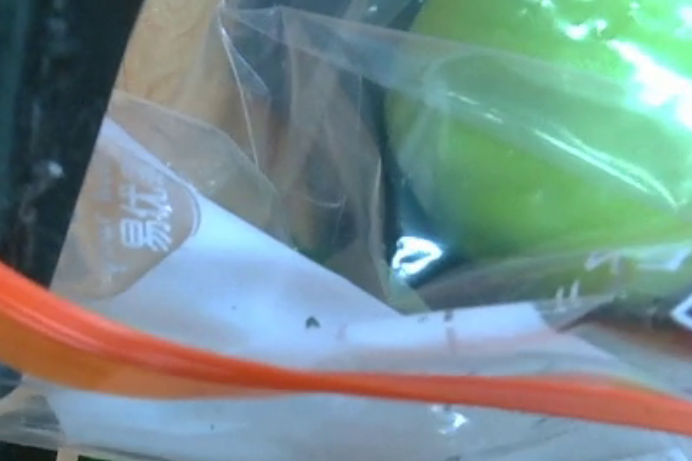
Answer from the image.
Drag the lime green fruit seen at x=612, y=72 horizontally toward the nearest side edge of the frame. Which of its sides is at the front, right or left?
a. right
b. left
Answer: a. right
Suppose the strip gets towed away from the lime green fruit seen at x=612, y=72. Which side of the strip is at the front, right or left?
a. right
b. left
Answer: b. left
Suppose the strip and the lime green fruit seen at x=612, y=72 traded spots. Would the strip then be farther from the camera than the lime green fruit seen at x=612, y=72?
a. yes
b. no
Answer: a. yes
